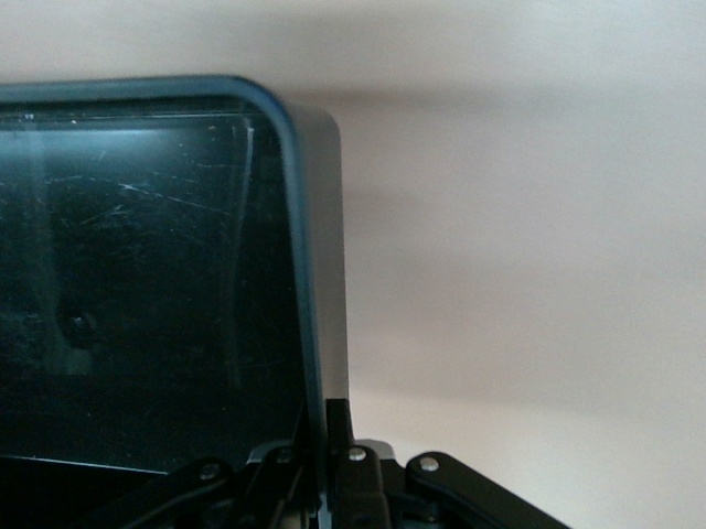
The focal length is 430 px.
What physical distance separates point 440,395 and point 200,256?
27.3cm

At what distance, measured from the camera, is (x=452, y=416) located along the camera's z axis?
40.6 centimetres

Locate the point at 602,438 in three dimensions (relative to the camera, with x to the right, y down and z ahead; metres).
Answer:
(0.222, 0.154, 0.379)

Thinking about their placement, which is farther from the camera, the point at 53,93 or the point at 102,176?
the point at 102,176

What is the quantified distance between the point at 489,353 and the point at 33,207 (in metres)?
0.328

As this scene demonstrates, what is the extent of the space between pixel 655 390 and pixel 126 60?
0.478m

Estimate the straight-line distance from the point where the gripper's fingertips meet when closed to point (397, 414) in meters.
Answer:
0.278

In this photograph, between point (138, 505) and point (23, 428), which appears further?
point (23, 428)

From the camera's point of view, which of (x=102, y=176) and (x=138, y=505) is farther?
(x=102, y=176)

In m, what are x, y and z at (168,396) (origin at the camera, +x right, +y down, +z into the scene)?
(-0.106, 0.074, 0.241)

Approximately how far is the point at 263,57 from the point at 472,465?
41.6cm

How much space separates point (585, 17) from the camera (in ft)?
0.760

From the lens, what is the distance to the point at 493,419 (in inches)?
15.63

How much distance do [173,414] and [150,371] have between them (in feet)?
0.096

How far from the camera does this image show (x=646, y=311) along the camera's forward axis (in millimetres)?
310

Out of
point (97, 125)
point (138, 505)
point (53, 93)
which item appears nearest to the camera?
point (138, 505)

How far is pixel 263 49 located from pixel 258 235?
149 mm

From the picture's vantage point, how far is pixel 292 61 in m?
0.277

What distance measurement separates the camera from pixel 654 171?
26.3 centimetres

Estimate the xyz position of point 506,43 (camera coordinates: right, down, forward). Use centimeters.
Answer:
(8.8, -13.0, 24.6)

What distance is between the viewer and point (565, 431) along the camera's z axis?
1.265ft

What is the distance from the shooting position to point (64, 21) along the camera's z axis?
11.71 inches

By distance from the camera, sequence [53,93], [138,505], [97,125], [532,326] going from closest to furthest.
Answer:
[138,505] < [53,93] < [97,125] < [532,326]

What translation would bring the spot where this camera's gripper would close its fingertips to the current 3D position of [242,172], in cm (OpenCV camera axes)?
(-4.0, -10.2, 2.6)

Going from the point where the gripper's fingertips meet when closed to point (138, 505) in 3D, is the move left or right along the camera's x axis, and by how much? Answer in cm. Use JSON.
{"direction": "left", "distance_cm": 3.9}

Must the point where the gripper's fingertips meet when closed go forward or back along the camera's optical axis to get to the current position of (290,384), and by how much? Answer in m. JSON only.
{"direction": "forward", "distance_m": 0.065}

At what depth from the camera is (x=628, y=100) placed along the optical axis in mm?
247
